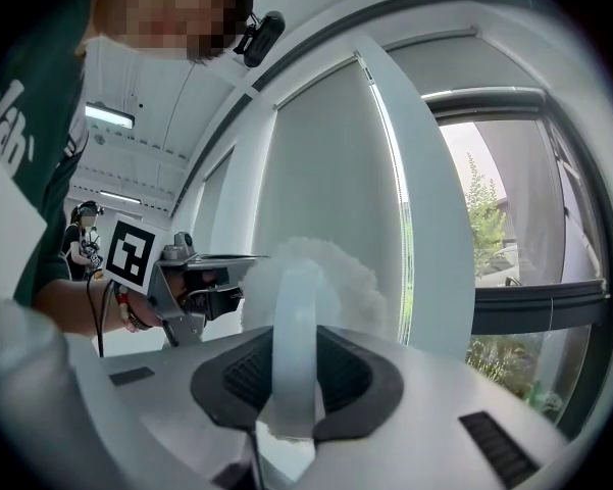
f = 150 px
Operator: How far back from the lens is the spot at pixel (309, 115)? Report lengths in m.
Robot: 0.770 metres
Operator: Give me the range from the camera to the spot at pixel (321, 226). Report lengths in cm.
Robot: 56.9 centimetres
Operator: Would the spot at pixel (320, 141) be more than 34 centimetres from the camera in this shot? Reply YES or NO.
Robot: YES
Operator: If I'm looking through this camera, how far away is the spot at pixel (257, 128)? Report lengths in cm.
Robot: 93.8 centimetres
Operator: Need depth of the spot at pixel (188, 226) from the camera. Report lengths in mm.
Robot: 1983 millimetres
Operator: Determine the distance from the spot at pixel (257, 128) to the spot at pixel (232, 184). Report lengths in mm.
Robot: 492 millimetres
